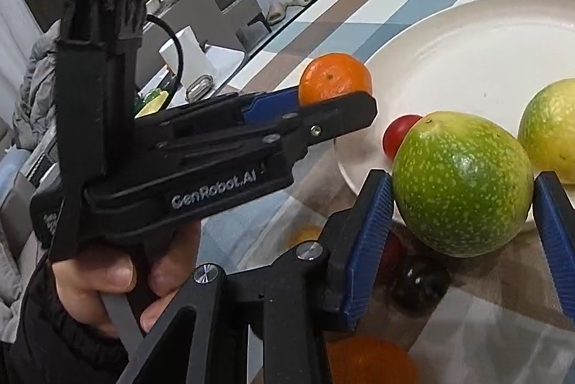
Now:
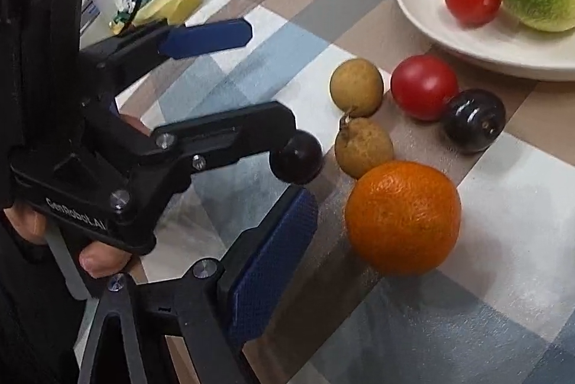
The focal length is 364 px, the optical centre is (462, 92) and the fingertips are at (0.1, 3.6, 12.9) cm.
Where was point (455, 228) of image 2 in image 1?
out of view
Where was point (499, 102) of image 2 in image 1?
[441, 267]
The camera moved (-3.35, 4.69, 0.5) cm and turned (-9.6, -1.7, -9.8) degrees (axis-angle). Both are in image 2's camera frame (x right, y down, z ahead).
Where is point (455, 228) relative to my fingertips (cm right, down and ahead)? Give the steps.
Match in image 1: out of view, so can't triangulate
Depth ~ 12.7 cm
Right of the camera ~ -0.2 cm
Down from the camera ~ 5.0 cm
Offset = (right, down, depth) - fingertips = (-0.2, 5.0, 12.7) - (0.1, 3.6, 12.9) = (-0.3, 1.4, -0.2) cm
Between the fingers? maybe
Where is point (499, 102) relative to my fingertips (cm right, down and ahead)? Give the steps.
Match in image 1: (441, 267)
Lens distortion: too large to triangulate
Depth ~ 16.5 cm
Right of the camera = (x - centre x) * depth / focal length = (499 - 462) * 16.5 / 364 = 1.7 cm
Down from the camera = (y - centre y) * depth / focal length = (102 - 92) * 16.5 / 364 = 0.5 cm
Offset = (right, down, depth) - fingertips = (1.7, 0.5, 16.5) - (0.1, 3.6, 12.9) = (1.6, -3.1, 3.6) cm
Between the fingers? no
